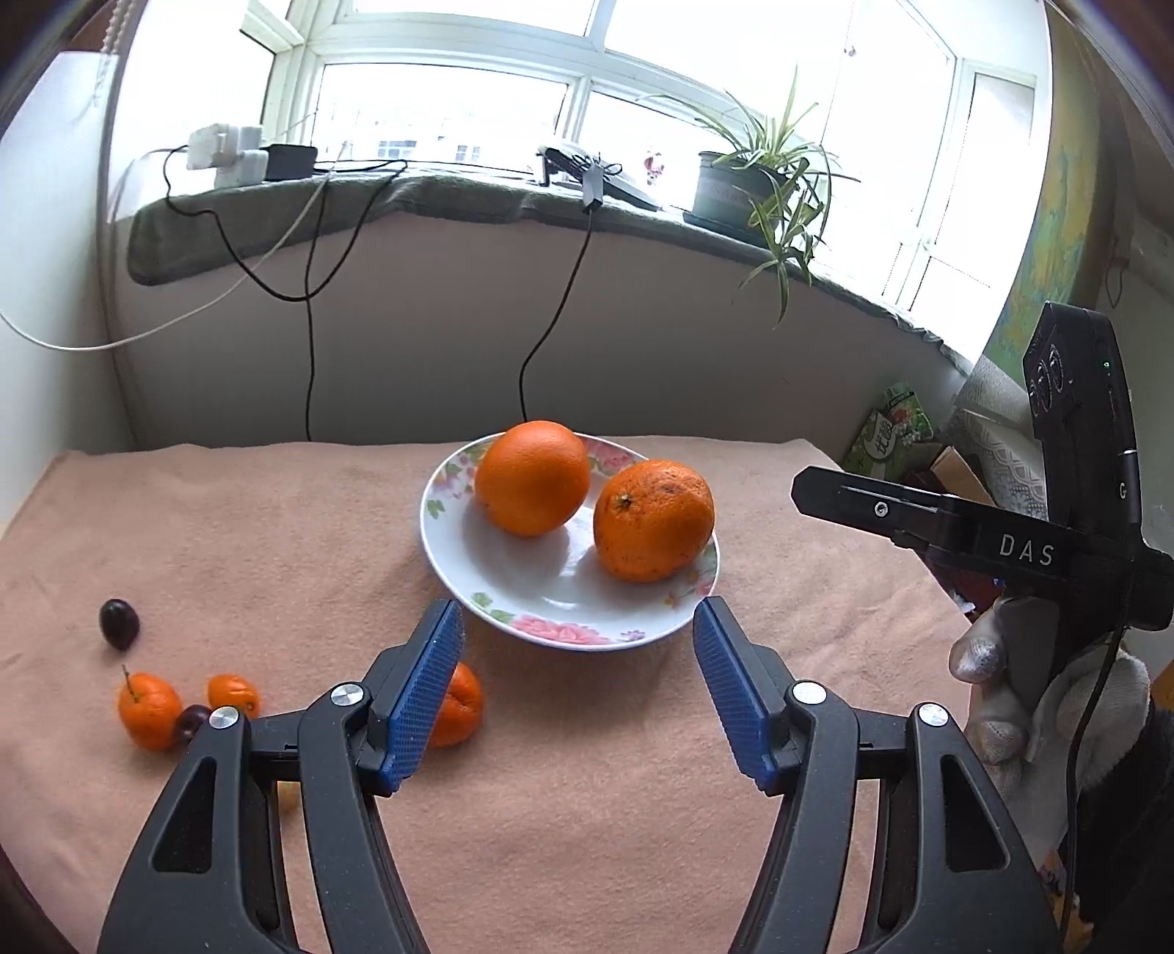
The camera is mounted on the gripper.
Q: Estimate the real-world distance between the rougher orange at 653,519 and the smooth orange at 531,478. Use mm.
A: 69 mm.
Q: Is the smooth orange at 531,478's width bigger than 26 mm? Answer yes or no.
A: Yes.
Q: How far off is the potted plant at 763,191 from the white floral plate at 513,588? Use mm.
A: 522 mm.
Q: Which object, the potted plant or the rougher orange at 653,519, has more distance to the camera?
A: The potted plant.
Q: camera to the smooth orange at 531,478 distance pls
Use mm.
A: 245 mm.
